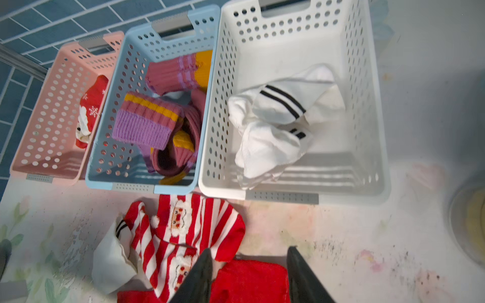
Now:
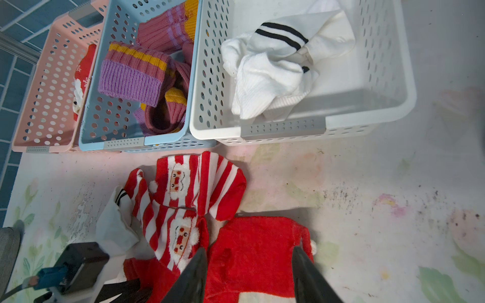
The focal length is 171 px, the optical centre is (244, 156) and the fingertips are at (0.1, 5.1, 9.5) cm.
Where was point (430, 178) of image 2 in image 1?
[403, 241]
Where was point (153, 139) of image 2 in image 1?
[163, 188]
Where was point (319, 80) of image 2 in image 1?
[313, 140]
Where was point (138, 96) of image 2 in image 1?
[148, 142]
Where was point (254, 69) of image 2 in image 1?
[259, 137]
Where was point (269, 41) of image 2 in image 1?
[272, 103]
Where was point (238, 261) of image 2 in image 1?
out of view
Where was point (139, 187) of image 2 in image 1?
[141, 222]
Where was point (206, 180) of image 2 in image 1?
[208, 225]
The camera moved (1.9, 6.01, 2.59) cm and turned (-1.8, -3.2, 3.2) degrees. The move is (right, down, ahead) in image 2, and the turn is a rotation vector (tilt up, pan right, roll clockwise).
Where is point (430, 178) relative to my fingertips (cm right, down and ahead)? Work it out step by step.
Same point in image 1: (403, 241)
Lens distortion: small, but non-square pixels can throw off triangulation
Depth ≈ 18.5 cm
Right of the camera ≈ 20.2 cm
Down from the camera ≈ 2.2 cm
From the fingertips = (right, down, depth) - fingertips = (20.2, 2.2, 18.5) - (0.1, 5.1, 9.5) = (20.1, -2.9, 9.0) cm
Is that point where the fingertips would close? no
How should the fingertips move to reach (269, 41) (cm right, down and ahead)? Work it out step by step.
Same point in image 1: (272, 103)
Lens distortion: small
Without the rotation = (272, 103) rotated by (1.8, 3.2, -3.2) degrees = (279, 95)
Shift in y = 95 - 41 = 54 px
Pixels from centre = 95 - 156 = -61 px
Depth = (focal length * move down - pixels from centre * move ahead) / shift = (171 * 6.01 - (-61) * 2.59) / 54 = (1027.71 - (-157.99)) / 54 = 1185.7 / 54 = 22.0 cm
Right of the camera ≈ 3.2 cm
Down from the camera ≈ -13.9 cm
From the fingertips = (right, down, depth) - fingertips = (3.2, -13.9, 22.0) - (0.1, 5.1, 9.5) = (3.1, -19.0, 12.5) cm
Is that point where the fingertips would close? no
